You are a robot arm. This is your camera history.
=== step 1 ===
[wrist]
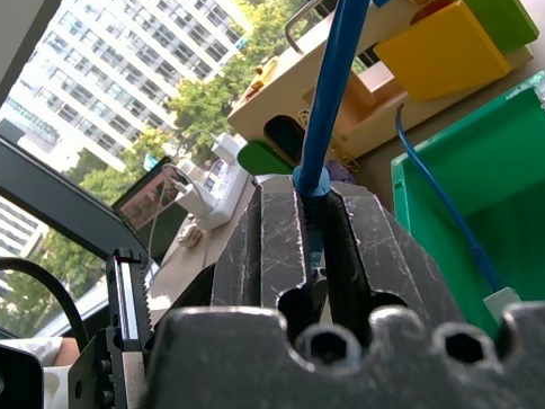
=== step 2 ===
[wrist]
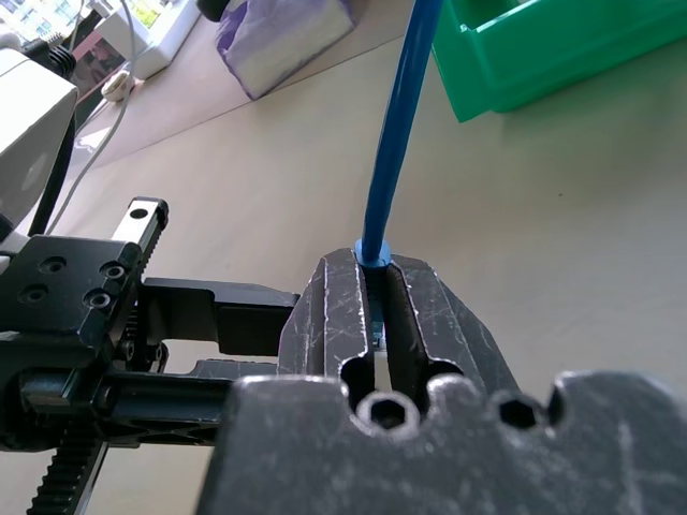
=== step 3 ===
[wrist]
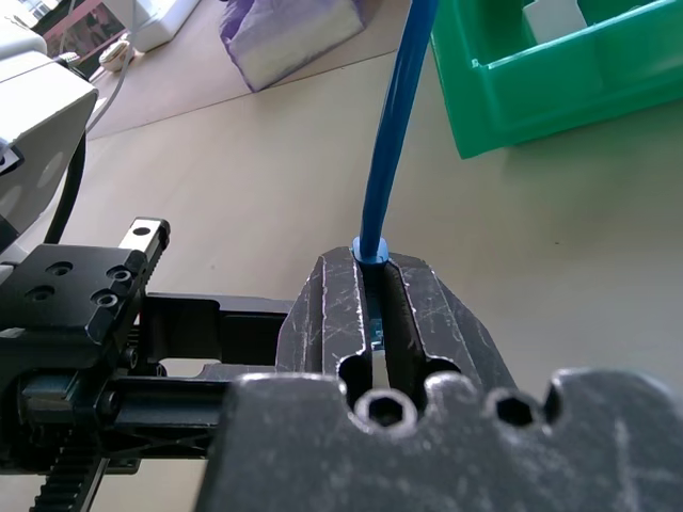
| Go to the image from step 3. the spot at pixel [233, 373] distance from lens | 121 mm |
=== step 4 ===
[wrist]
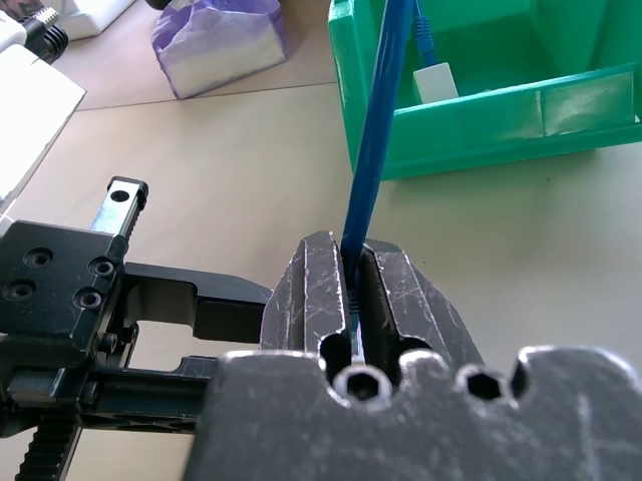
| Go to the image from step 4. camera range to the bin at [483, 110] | 156 mm |
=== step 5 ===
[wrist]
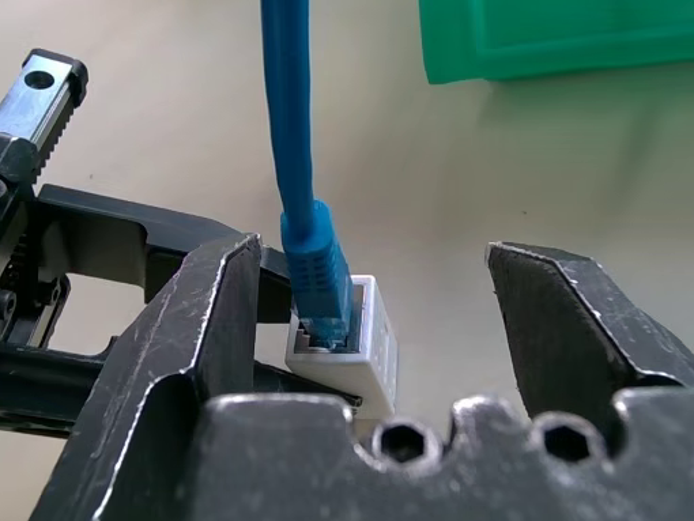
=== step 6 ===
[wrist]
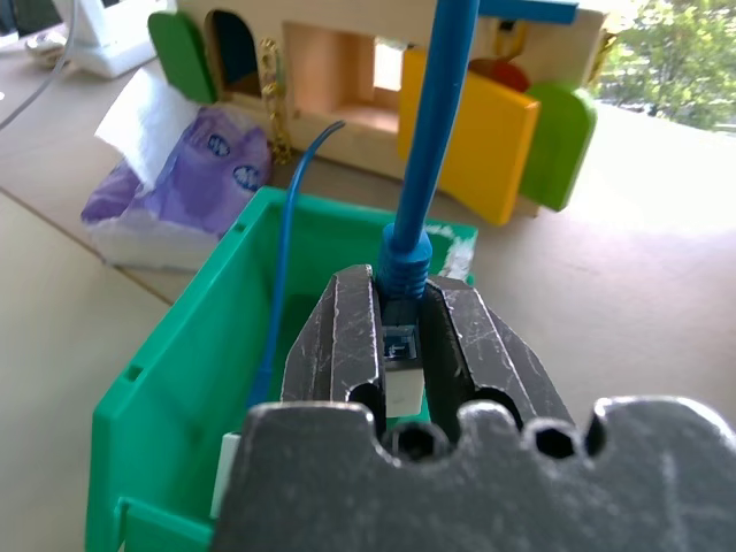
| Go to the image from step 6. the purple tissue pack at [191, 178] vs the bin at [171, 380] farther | the purple tissue pack |
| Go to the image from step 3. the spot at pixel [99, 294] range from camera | 97 mm |
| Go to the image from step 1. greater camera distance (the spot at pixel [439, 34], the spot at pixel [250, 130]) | the spot at pixel [250, 130] |
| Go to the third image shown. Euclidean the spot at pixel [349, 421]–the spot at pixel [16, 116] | 94 mm |
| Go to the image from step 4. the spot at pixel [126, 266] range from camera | 123 mm |
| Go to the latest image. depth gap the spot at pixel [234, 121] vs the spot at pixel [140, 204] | 82 mm |
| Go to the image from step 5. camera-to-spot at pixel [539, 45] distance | 152 mm |
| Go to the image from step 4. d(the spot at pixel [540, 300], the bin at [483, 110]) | 76 mm |
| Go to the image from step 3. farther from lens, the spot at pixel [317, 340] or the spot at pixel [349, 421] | the spot at pixel [317, 340] |
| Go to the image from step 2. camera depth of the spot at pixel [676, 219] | 124 mm |
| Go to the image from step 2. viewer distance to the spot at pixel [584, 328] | 124 mm |
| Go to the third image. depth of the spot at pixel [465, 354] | 64 mm |
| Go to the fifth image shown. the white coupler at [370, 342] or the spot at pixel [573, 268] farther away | the white coupler at [370, 342] |
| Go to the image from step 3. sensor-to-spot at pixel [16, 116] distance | 87 mm |
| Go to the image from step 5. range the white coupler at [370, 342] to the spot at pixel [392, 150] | 85 mm |
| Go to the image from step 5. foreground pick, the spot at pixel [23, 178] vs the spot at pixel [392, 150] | the spot at pixel [23, 178] |
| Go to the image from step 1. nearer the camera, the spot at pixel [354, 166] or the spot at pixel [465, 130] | the spot at pixel [465, 130] |
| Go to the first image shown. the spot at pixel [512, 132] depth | 334 mm |
